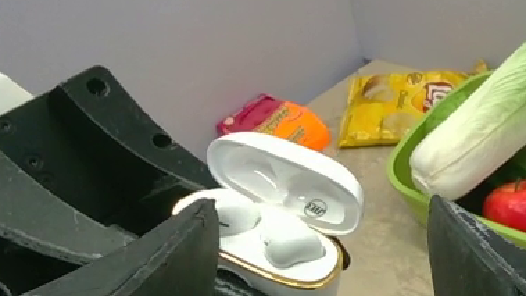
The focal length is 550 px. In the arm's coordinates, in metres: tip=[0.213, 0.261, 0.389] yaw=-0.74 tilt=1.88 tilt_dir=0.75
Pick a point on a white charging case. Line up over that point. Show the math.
White charging case: at (276, 173)
Spot straight below the gripper: (329, 238)
Offset right in the image ≈ -0.013 m
Offset up in the image ≈ 0.017 m
Image right, in the arm's axes = (cos(yaw), sin(yaw)) = (cos(-0.74), sin(-0.74)) = (0.738, -0.674)
Image up, in the arm's axes = (-sin(yaw), cos(yaw)) = (0.674, 0.738)
Move = offset right × image right + offset up × image up = -0.013 × (0.738, -0.674) + 0.017 × (0.674, 0.738) = (0.002, 0.021) m
Target = tip + move = (0.213, 0.261) + (0.002, 0.021) = (0.215, 0.282) m
Length of the move = √(0.002² + 0.021²) = 0.021 m
Lined up before moving (within 0.02 m)? 0.021 ≥ 0.02, so no
